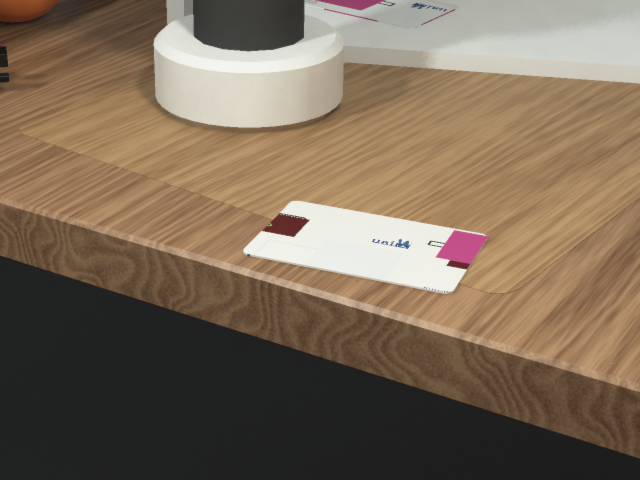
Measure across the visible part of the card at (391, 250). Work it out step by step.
True size ~ 8.6 cm
Edge pixels: (265, 227), (470, 265)
Size in the image = sqrt((470 - 265)**2 + (265 - 227)**2) = 208 px
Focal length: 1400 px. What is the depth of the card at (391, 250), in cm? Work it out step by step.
Distance = focal length * true size / size in the image = 1400 * 8.6 / 208 = 57.9 cm
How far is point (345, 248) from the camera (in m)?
0.55
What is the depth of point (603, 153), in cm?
64.8
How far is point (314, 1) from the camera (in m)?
0.82
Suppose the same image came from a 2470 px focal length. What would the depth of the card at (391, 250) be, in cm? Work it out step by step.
Distance = focal length * true size / size in the image = 2470 * 8.6 / 208 = 102.1 cm
